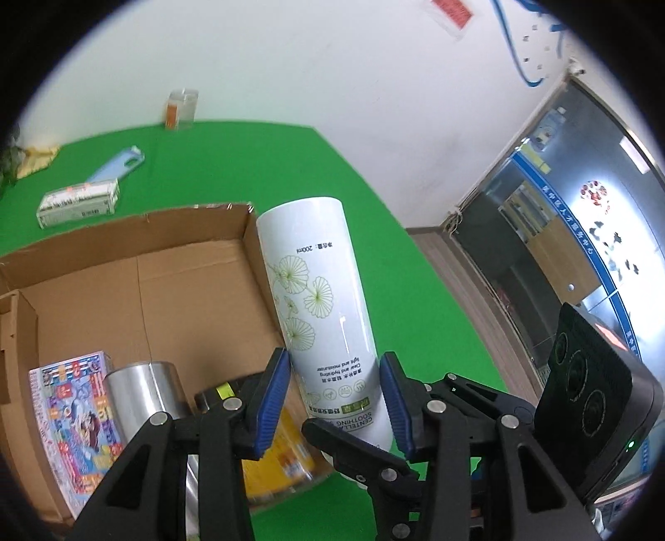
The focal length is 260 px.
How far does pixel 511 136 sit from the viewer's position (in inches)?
53.47

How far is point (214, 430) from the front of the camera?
66mm

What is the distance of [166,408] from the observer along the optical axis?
0.513 feet

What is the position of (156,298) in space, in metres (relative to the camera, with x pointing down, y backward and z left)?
(0.014, -0.270, 0.223)

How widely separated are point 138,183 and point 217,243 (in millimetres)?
242

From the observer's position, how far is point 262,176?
511mm

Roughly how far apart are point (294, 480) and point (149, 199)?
47.0 cm

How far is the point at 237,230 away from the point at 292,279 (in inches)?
11.44

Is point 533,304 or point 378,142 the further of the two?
point 533,304

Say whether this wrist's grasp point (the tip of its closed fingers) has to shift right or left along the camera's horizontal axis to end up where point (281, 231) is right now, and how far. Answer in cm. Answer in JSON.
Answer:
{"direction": "left", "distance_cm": 2.2}

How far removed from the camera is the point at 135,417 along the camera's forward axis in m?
0.133

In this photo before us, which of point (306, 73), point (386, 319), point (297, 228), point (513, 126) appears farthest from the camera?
point (513, 126)

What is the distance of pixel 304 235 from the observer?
107 millimetres

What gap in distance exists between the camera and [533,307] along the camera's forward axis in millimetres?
1718

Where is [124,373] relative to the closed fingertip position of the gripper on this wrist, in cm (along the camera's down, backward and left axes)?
(3.3, -1.3, 16.4)

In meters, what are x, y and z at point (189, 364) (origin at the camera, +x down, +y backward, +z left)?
(0.089, -0.255, 0.167)

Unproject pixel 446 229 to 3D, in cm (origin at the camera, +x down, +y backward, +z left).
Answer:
(-54.4, -222.6, -107.6)

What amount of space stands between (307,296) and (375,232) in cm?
47.3

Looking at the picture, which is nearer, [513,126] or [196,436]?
[196,436]

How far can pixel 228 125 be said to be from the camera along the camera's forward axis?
59.0cm

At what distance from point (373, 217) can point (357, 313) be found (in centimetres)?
51.4

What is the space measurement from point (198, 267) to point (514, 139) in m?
2.266

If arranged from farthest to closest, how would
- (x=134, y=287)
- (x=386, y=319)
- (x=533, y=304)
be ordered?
(x=533, y=304)
(x=386, y=319)
(x=134, y=287)

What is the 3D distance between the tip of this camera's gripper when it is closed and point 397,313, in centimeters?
32.7

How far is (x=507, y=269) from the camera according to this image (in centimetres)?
187.5

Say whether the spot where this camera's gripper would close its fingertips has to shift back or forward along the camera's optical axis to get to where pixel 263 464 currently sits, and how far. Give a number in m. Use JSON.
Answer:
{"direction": "forward", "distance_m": 0.026}
